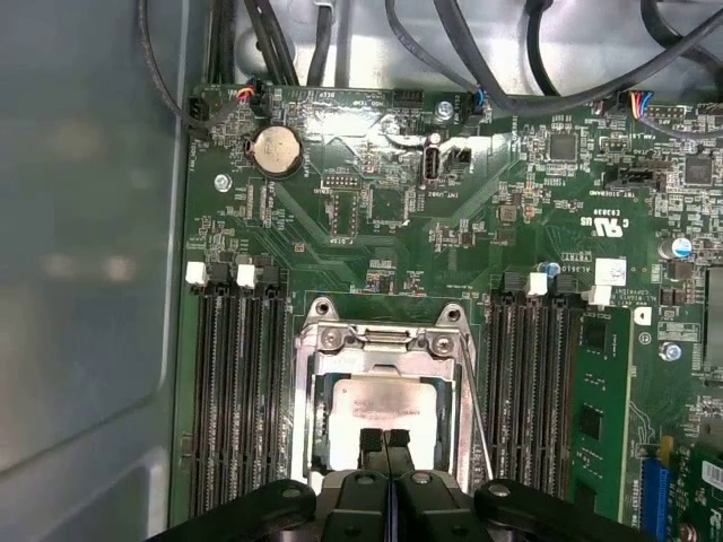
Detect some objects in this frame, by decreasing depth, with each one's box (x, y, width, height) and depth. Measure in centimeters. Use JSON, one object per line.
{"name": "black cable", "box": [306, 6, 27, 81], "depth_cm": 20.7}
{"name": "black cable", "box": [244, 0, 41, 84], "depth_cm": 20.4}
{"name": "black cable", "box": [256, 0, 43, 86], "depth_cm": 20.3}
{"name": "black cable", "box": [525, 0, 35, 96], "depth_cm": 19.7}
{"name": "silver screw", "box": [214, 174, 19, 18], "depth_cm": 19.3}
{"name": "silver screw", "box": [435, 100, 19, 22], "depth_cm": 19.1}
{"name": "green motherboard", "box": [171, 87, 552, 453], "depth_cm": 19.1}
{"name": "black RAM slot", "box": [485, 294, 95, 203], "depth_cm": 18.7}
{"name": "silver screw", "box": [660, 342, 22, 19], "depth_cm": 18.7}
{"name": "silver screw", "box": [322, 329, 20, 20], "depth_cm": 18.6}
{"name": "silver screw", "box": [432, 334, 22, 22], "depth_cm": 18.6}
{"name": "blue connector", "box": [641, 458, 29, 83], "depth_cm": 18.2}
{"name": "black cable", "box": [137, 0, 101, 131], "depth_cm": 17.8}
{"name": "black cable", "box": [434, 0, 289, 116], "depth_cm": 14.0}
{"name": "silver screw", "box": [411, 472, 21, 12], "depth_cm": 11.6}
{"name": "silver screw", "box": [488, 484, 23, 14], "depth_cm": 10.7}

